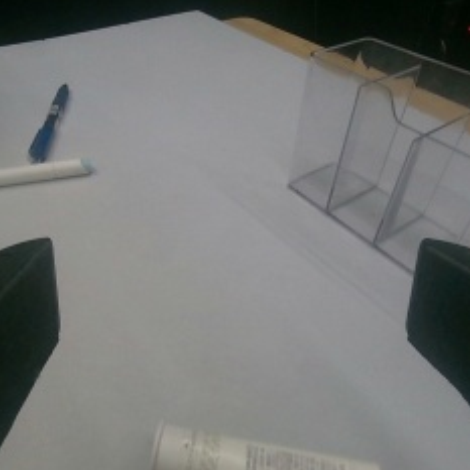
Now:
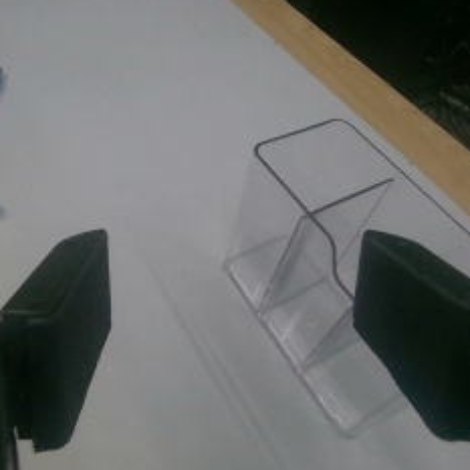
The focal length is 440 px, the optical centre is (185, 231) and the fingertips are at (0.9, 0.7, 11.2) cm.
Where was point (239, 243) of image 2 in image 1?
[297, 171]
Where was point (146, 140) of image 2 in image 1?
[199, 117]
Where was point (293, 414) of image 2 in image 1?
[378, 273]
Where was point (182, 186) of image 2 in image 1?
[238, 142]
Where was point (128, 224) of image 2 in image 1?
[201, 170]
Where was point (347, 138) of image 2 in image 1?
[380, 51]
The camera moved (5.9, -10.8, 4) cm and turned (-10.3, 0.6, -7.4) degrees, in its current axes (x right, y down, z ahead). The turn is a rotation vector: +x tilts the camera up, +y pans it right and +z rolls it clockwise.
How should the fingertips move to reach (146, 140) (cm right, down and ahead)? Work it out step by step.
In image 1: (199, 117)
Lens distortion: small
With the camera's turn undone = (199, 117) rotated by (10.3, -0.6, 7.4) degrees = (216, 30)
Disparity in y = 30 - 140 = -110 px
Pixels from centre = 30 - 231 = -201 px
Depth = (focal length * move down - pixels from centre * move ahead) / disparity = (440 * (-10.8) - (-201) * 4) / (-110) = (-4752 - (-804)) / (-110) = -3948 / (-110) = 35.9 cm
Right of the camera = (x - centre x) * depth / focal length = (146 - 185) * 35.9 / 440 = -3.2 cm
Down from the camera = (y - centre y) * depth / focal length = (140 - 231) * 35.9 / 440 = -7.4 cm
Offset = (right, down, depth) - fingertips = (-3.2, -7.4, 35.9) - (0.9, 0.7, 11.2) = (-4.1, -8.1, 24.7) cm
Between the fingers? no
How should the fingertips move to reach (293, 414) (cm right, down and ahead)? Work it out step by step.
In image 1: (378, 273)
Lens distortion: small
With the camera's turn undone = (378, 273) rotated by (10.3, -0.6, 7.4) degrees = (370, 218)
Disparity in y = 218 - 414 = -196 px
Pixels from centre = 218 - 231 = -13 px
Depth = (focal length * move down - pixels from centre * move ahead) / disparity = (440 * (-10.8) - (-13) * 4) / (-196) = (-4752 - (-52)) / (-196) = -4700 / (-196) = 24.0 cm
Right of the camera = (x - centre x) * depth / focal length = (293 - 185) * 24.0 / 440 = 5.9 cm
Down from the camera = (y - centre y) * depth / focal length = (414 - 231) * 24.0 / 440 = 10.0 cm
Offset = (right, down, depth) - fingertips = (5.9, 10.0, 24.0) - (0.9, 0.7, 11.2) = (5.0, 9.3, 12.8) cm
Between the fingers? no
